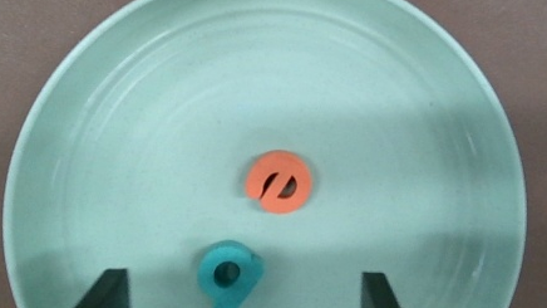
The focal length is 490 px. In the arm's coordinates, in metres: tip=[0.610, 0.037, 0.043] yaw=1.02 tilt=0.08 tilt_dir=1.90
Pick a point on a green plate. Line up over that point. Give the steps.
Green plate: pixel (233, 64)
Going straight down, the gripper lands at: (249, 253)
Error right in the picture ≈ -0.005 m
Error up in the picture ≈ 0.078 m
Picture right, in the arm's axes = (cos(yaw), sin(yaw)) = (cos(1.02), sin(1.02)) = (0.523, 0.852)
Picture up, in the arm's axes = (-sin(yaw), cos(yaw)) = (-0.852, 0.523)
Move = error right × picture right + error up × picture up = -0.005 × (0.523, 0.852) + 0.078 × (-0.852, 0.523) = (-0.069, 0.037) m
New position = tip + move = (0.610, 0.037) + (-0.069, 0.037) = (0.541, 0.074) m
Distance to move = √((-0.069)² + 0.037²) = 0.078 m
Already lined up (within 0.02 m)? 0.078 ≥ 0.02, so no
